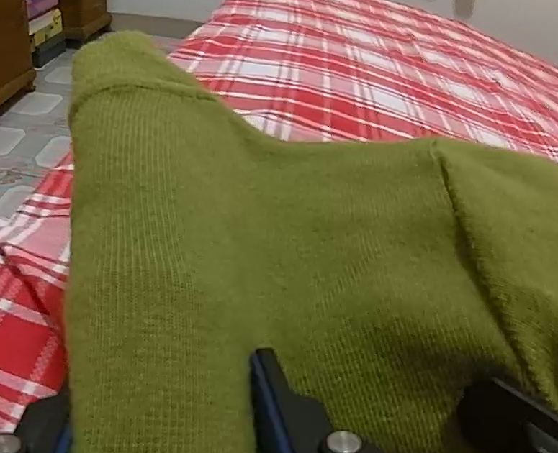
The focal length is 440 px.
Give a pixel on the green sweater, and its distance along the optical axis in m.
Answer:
(255,262), 0.137 m

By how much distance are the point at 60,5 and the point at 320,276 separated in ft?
7.047

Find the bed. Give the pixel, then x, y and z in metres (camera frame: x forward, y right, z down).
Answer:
[435,75], at (0.697, 0.282, -0.256)

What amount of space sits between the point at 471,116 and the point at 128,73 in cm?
56.1

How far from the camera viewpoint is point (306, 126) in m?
0.412

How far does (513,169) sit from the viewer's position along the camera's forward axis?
0.167m

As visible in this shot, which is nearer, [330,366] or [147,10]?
[330,366]

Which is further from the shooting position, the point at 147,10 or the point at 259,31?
the point at 147,10

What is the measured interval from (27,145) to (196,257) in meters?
1.427

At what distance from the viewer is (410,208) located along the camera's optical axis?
15.6 cm

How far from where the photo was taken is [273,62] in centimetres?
53.7

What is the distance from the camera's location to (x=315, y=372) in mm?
121

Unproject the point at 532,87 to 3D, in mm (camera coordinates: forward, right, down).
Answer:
(893, 628, -326)

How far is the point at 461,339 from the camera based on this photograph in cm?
11.9

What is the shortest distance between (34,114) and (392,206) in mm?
1607

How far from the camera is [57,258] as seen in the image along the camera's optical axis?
23.9 cm

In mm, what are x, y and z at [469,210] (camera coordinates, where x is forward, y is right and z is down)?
(146, 68, -6)

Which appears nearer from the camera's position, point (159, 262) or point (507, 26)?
point (159, 262)

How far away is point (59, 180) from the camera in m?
0.304
